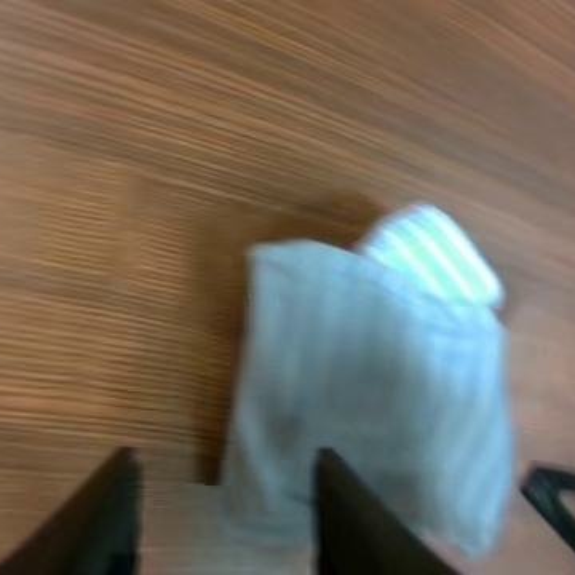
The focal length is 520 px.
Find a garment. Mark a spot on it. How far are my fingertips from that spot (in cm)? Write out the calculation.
Where the fingertips would meet: pixel (226, 472), depth ≈ 9.5 cm
Garment: pixel (374, 376), depth ≈ 19.3 cm
Ahead = object depth − fingertip depth = 19.3 − 9.5 = 9.8 cm
Right of the fingertips ≈ 5.4 cm
Down from the fingertips ≈ -0.1 cm
Straight-line distance = √(ahead² + right² + down²) = √(9.8² + 5.4² + (-0.1)²) = 11.2 cm
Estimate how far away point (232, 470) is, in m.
0.202
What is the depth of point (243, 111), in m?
0.199
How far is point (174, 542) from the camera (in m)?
0.222
